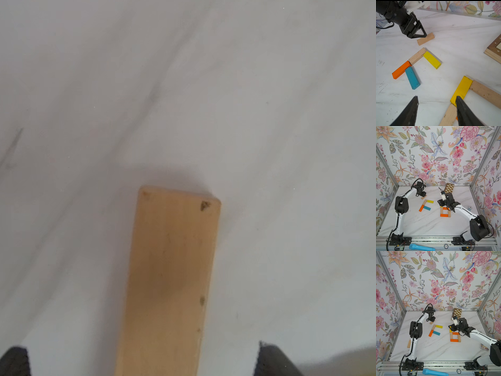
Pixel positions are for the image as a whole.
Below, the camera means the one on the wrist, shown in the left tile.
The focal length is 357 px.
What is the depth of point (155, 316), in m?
0.13
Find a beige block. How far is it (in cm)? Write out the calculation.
Pixel: (164, 325)
Opposite edges: (122, 318), (203, 330)
Apparent size = sqrt((203 - 122)^2 + (330 - 318)^2) = 82 px
Physical size: about 2.9 cm
Depth = focal length * physical size / apparent size = 357 * 2.9 / 82 = 12.6 cm
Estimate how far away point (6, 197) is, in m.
0.14
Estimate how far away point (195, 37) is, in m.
0.14
